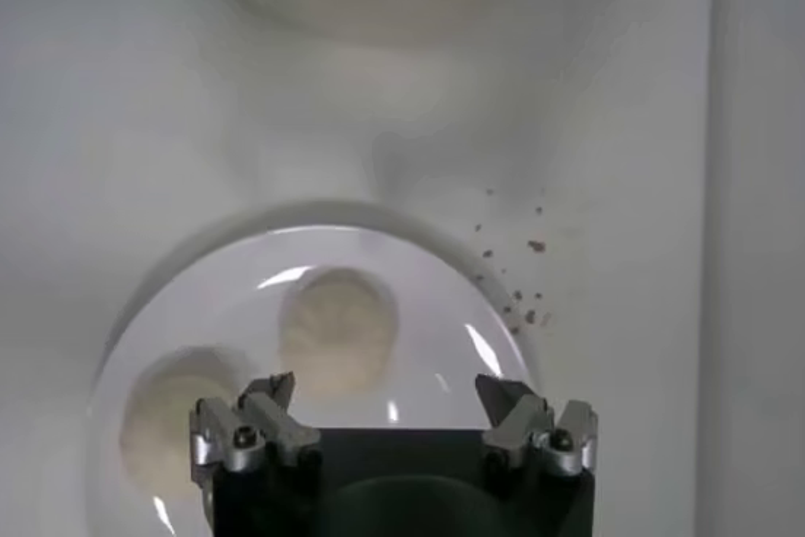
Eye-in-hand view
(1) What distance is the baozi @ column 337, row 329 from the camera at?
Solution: About 35.2 cm.
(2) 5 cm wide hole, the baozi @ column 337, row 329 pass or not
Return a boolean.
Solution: False
